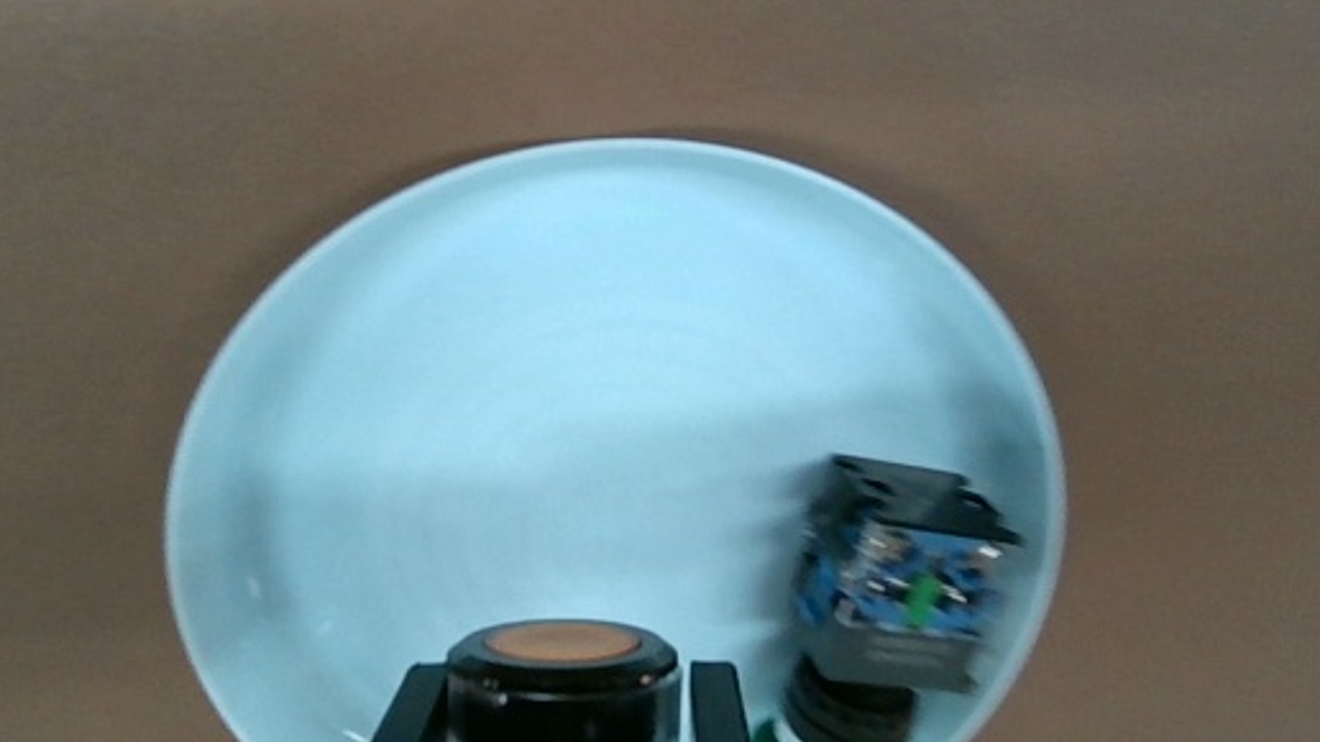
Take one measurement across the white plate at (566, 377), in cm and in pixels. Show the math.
Physical span ≈ 18.2 cm
Opposite edges: (178, 454), (1061, 464)
Span in pixels = √((1061 - 178)² + (464 - 454)²) = 883 px
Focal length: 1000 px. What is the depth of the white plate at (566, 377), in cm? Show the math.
Depth = focal length · physical span / span in pixels = 1000 · 18.2 / 883 = 20.6 cm
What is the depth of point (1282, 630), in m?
0.257
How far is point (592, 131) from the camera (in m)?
0.195
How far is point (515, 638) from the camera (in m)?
0.150
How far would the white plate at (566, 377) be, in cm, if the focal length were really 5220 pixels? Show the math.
Depth = focal length · physical span / span in pixels = 5220 · 18.2 / 883 = 107.6 cm
